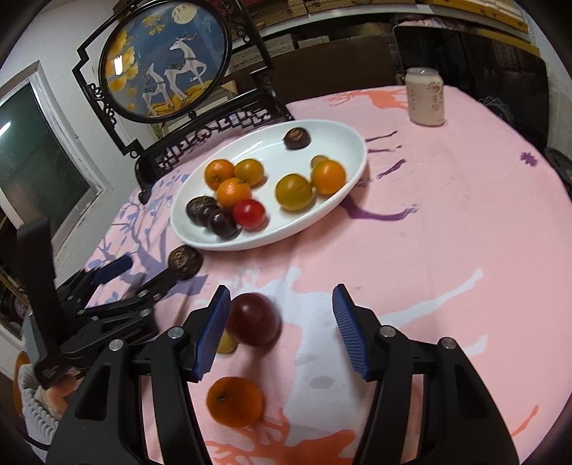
Q: The lone mangosteen width, in inches? Digits only.
A: 1.6
Q: What's the z-distance of the lone mangosteen from the camera, in inches? Digits only.
A: 11.8
